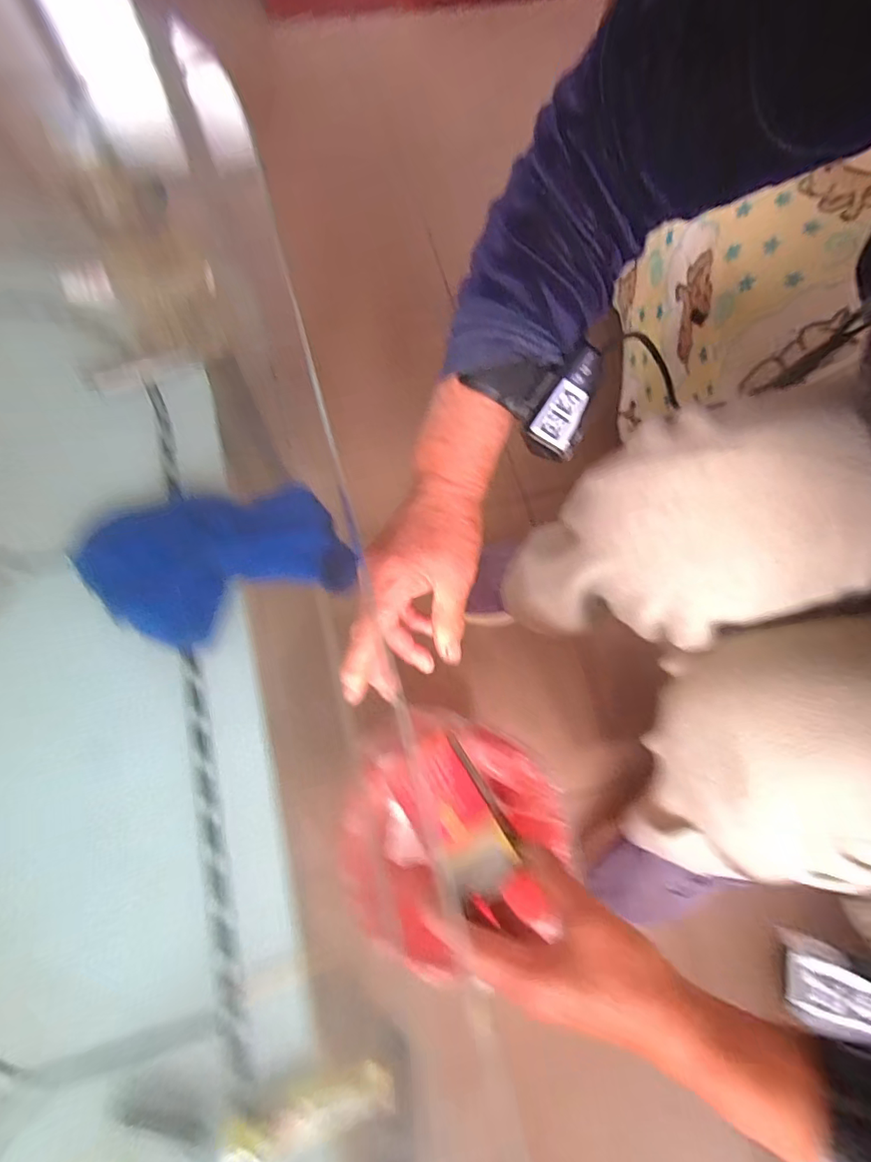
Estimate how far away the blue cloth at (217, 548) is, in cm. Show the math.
Endpoints: (101, 602), (328, 513)
True size ~ 17.7 cm
Size in the image = sqrt((328 - 101)**2 + (602 - 513)**2) = 244 px
Focal length ~ 490 px
Distance from the camera = focal length * true size / size in the image = 490 * 17.7 / 244 = 35.5 cm
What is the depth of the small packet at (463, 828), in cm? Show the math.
Endpoints: (409, 745), (501, 896)
True size ~ 12.2 cm
Size in the image = sqrt((501 - 409)**2 + (896 - 745)**2) = 177 px
Distance from the camera = focal length * true size / size in the image = 490 * 12.2 / 177 = 33.8 cm
